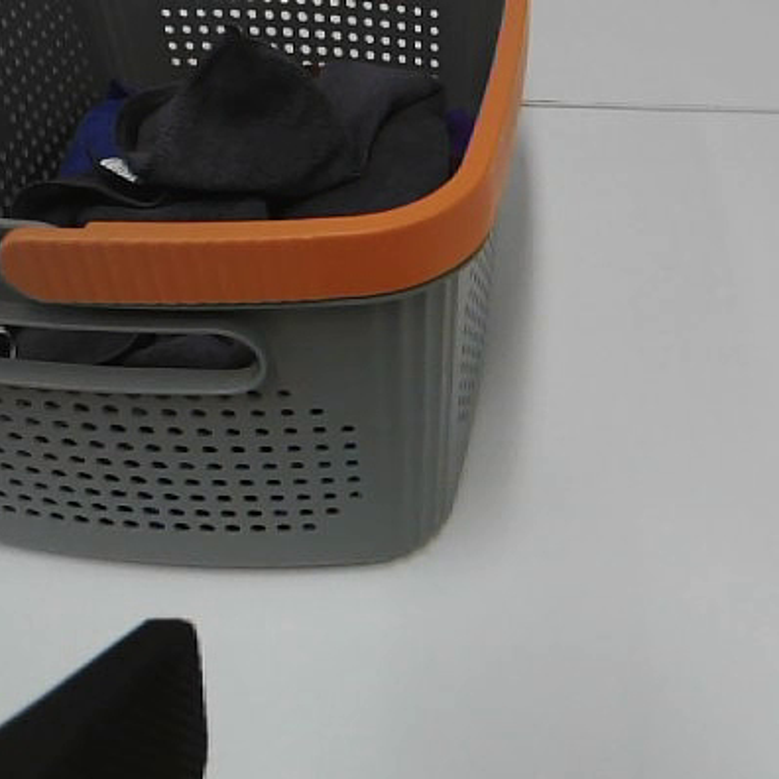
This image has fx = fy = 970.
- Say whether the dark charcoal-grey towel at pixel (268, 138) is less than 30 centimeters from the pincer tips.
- No
